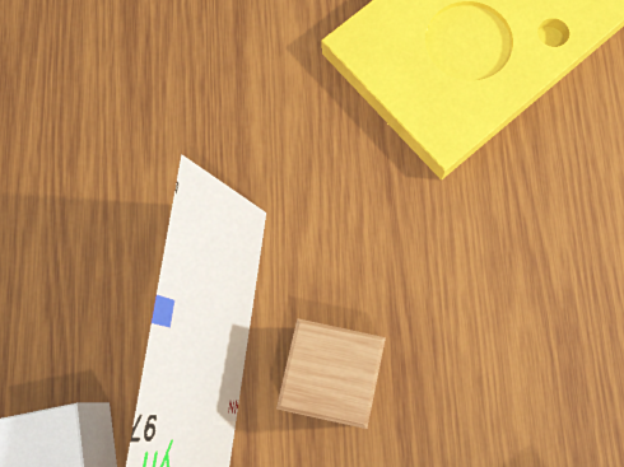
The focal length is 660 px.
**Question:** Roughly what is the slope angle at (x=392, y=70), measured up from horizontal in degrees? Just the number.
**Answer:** 0

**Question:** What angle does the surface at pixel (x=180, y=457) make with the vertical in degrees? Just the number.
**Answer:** 18

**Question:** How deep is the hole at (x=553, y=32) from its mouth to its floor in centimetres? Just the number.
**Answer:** 0.7

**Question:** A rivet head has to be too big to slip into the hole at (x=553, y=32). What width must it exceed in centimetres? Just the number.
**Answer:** 1.4

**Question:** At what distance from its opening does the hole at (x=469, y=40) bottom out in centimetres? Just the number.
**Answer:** 0.3

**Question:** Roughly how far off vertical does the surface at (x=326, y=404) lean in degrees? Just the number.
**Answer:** 90

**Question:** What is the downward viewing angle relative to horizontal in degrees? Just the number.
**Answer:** 75

